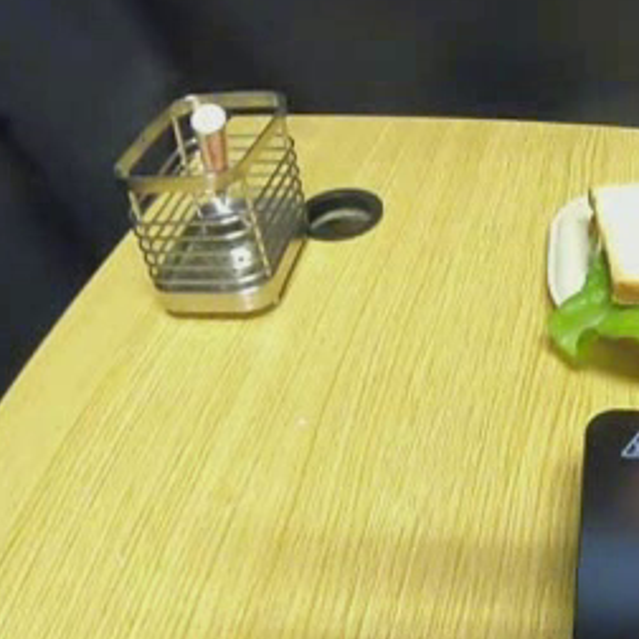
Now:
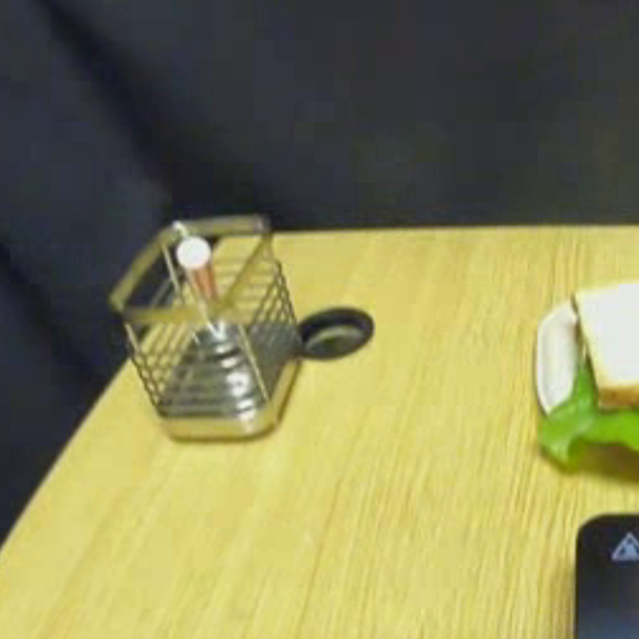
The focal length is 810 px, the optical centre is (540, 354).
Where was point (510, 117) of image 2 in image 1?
[539, 16]
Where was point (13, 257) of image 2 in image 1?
[15, 141]
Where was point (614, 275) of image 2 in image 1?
[632, 175]
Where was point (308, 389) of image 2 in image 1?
[311, 268]
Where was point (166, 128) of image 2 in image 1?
[182, 11]
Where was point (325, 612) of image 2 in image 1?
[318, 496]
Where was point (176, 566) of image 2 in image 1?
[162, 445]
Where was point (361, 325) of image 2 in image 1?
[370, 208]
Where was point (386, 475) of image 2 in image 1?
[388, 361]
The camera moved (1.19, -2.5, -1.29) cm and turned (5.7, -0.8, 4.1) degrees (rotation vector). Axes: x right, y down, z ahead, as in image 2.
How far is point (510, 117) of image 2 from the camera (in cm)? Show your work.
Match in image 1: (539, 16)
Lens distortion: too large to triangulate
Depth: about 61.9 cm
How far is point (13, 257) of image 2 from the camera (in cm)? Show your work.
Match in image 1: (15, 141)
Lens distortion: too large to triangulate
Depth: about 72.0 cm
